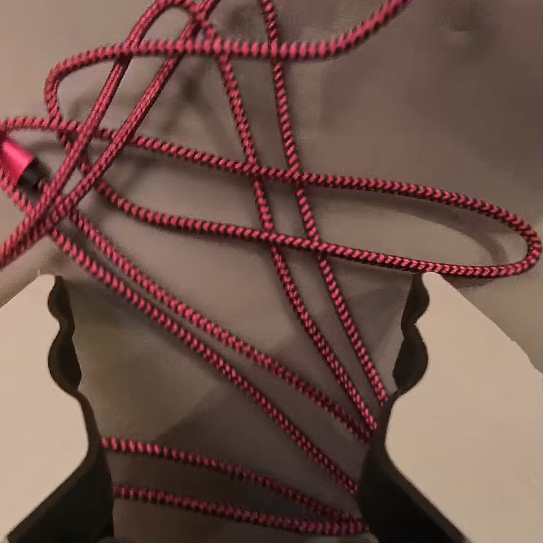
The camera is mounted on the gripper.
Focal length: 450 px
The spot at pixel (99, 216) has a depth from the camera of 14 centimetres.
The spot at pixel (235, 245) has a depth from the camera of 14 centimetres.
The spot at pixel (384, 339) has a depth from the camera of 14 centimetres.
